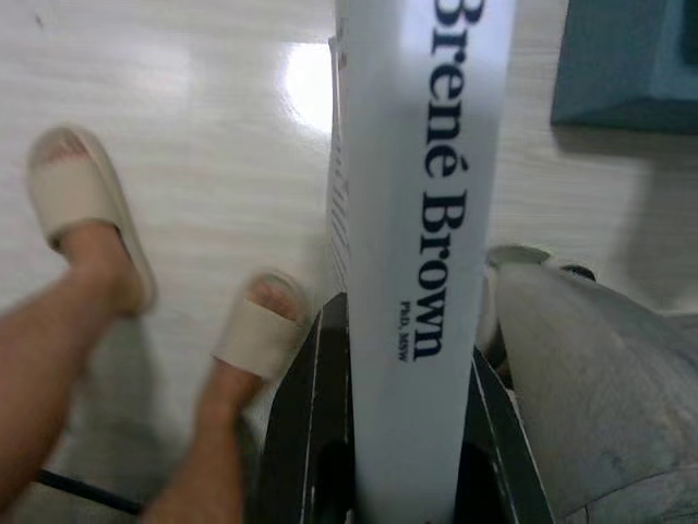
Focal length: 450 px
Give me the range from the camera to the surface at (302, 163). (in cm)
The depth is 61.5 centimeters.
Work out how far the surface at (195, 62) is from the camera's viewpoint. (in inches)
Estimated at 22.6 inches.
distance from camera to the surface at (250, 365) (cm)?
Roughly 60.6 centimeters.
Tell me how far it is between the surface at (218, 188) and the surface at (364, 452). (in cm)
It comes to 60.0 centimeters.
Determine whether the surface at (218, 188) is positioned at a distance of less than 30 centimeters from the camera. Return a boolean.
false
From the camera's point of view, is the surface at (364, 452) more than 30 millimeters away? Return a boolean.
true
